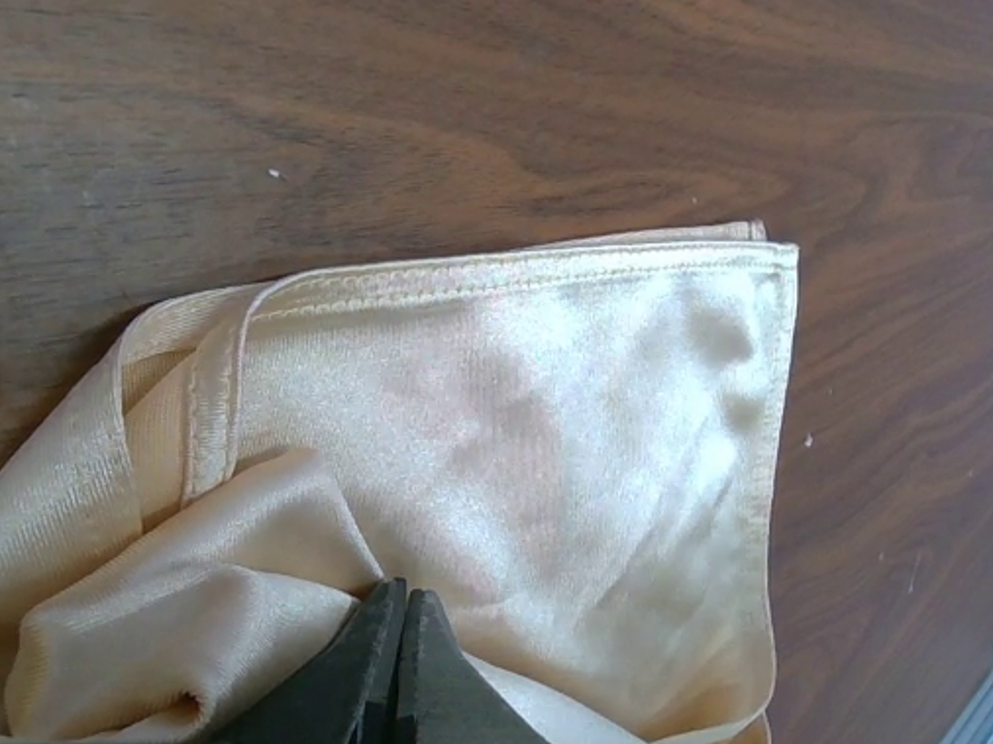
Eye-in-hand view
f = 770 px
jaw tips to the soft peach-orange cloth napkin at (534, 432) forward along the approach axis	42 mm.
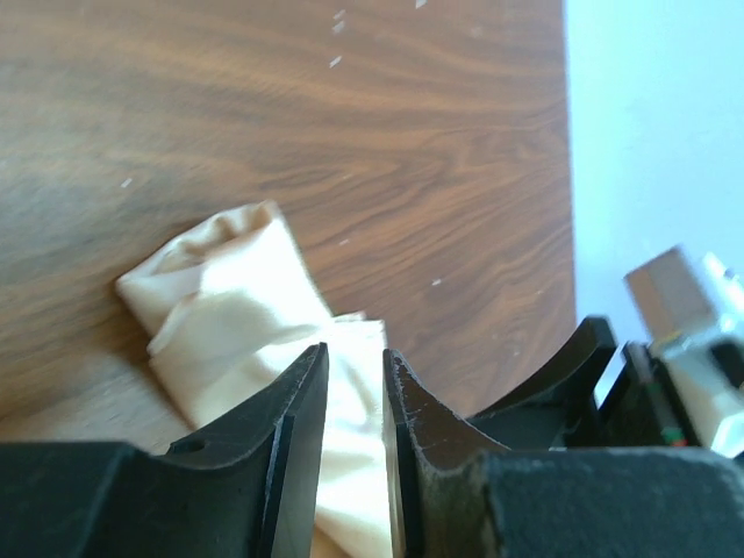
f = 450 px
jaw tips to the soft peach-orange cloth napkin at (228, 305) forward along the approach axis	24 mm.
